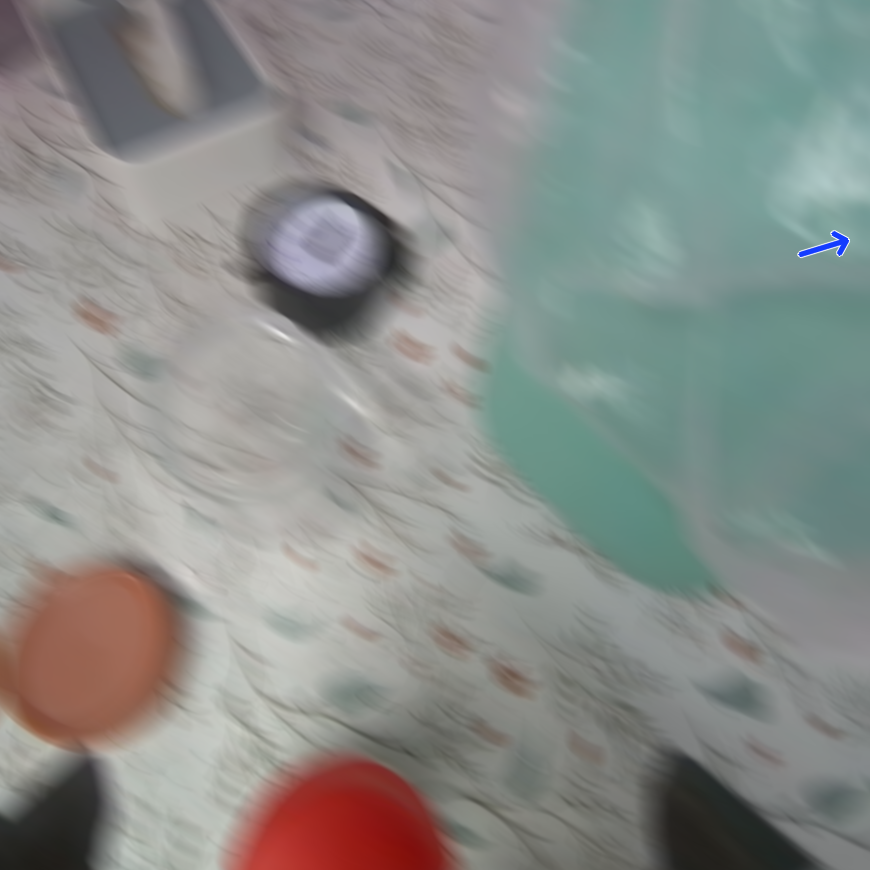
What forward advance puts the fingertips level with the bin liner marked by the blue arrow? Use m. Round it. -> ~0.06 meters
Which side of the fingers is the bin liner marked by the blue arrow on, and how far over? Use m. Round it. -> 0.09 meters to the right
